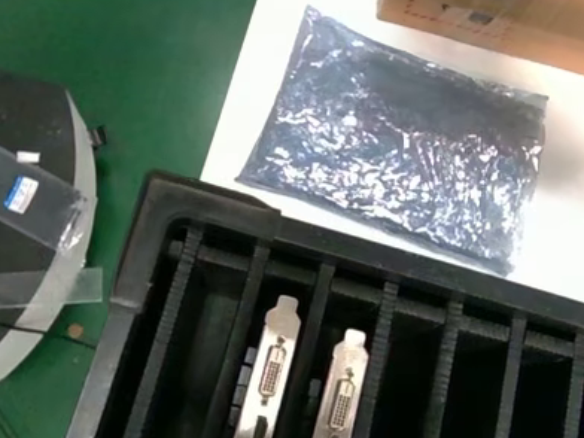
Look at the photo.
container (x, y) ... (514,358)
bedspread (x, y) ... can't see any bedspread
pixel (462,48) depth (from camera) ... 53.4 centimetres
